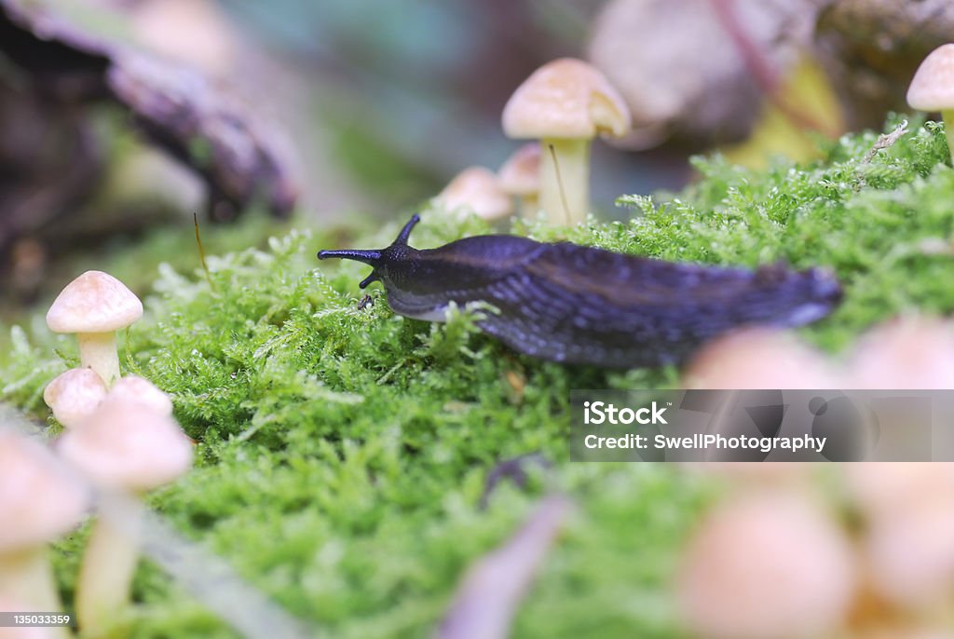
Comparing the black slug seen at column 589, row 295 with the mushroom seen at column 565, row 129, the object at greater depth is the mushroom.
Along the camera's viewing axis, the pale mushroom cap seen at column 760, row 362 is 14 centimetres out.
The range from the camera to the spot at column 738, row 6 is 31 centimetres.
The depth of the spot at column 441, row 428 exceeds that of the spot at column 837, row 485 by 4 centimetres.
